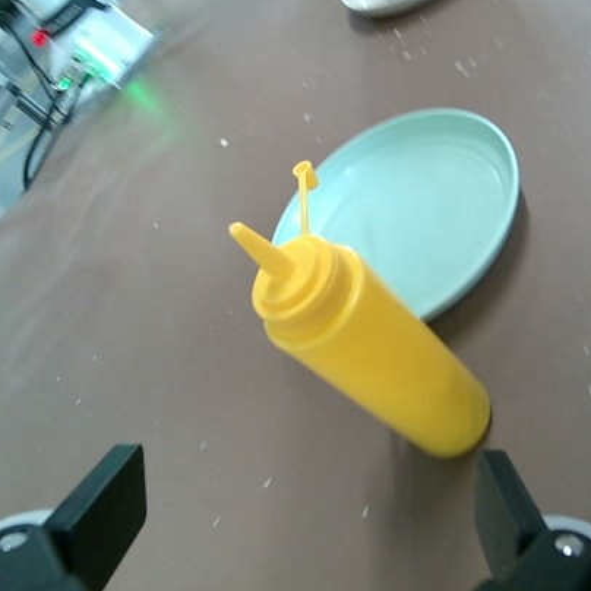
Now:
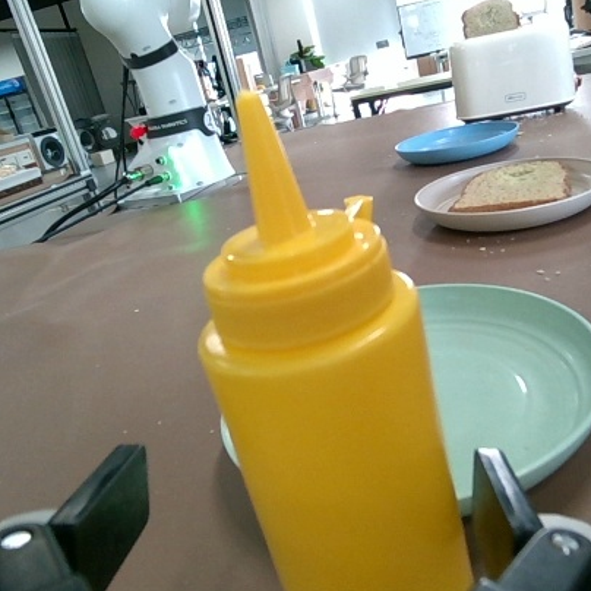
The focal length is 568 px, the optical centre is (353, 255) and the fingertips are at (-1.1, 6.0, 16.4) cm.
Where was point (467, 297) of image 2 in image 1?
[408, 128]
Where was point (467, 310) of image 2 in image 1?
[411, 138]
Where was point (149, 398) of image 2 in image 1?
[212, 296]
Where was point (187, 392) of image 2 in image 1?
[236, 280]
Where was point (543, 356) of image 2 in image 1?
[470, 157]
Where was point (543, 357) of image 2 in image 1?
[470, 158]
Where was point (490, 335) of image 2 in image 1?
[433, 151]
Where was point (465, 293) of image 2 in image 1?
[406, 126]
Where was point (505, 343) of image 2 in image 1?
[444, 154]
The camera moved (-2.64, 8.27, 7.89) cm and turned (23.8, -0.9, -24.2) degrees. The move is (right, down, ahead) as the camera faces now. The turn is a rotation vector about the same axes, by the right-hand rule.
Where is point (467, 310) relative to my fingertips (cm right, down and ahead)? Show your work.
Match in image 1: (411, 138)
Lens distortion: small
With the camera's turn undone = (411, 138) rotated by (-23.8, 0.9, 24.2) degrees = (414, 407)
Disparity in y = 407 - 310 = 97 px
Pixels from centre = 407 - 255 = 152 px
Depth = (focal length × move down - pixels from centre × move ahead) / disparity = (568 × 8.27 - 152 × 7.89) / 97 = (4697.36 - 1199.28) / 97 = 3498.08 / 97 = 36.1 cm
Right of the camera = (x - centre x) × depth / focal length = (467 - 353) × 36.1 / 568 = 7.2 cm
Down from the camera = (y - centre y) × depth / focal length = (310 - 255) × 36.1 / 568 = 3.5 cm
From the fingertips = (right, down, depth) - fingertips = (7.2, 3.5, 36.1) - (-1.1, 6.0, 16.4) = (8.3, -2.5, 19.7) cm
Would closing now pinch that exact spot? no
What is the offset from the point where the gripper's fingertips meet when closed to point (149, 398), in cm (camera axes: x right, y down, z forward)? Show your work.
Match in image 1: (212, 296)
Lens distortion: small
With the camera's turn undone = (212, 296) rotated by (-23.8, 0.9, 24.2) degrees = (150, 477)
Disparity in y = 477 - 398 = 79 px
Pixels from centre = 477 - 255 = 222 px
Depth = (focal length × move down - pixels from centre × move ahead) / disparity = (568 × 8.27 - 222 × 7.89) / 79 = (4697.36 - 1751.58) / 79 = 2945.78 / 79 = 37.3 cm
Right of the camera = (x - centre x) × depth / focal length = (149 - 353) × 37.3 / 568 = -13.4 cm
Down from the camera = (y - centre y) × depth / focal length = (398 - 255) × 37.3 / 568 = 9.4 cm
From the fingertips = (right, down, depth) - fingertips = (-13.4, 9.4, 37.3) - (-1.1, 6.0, 16.4) = (-12.3, 3.4, 20.9) cm
Would closing now pinch that exact spot? no
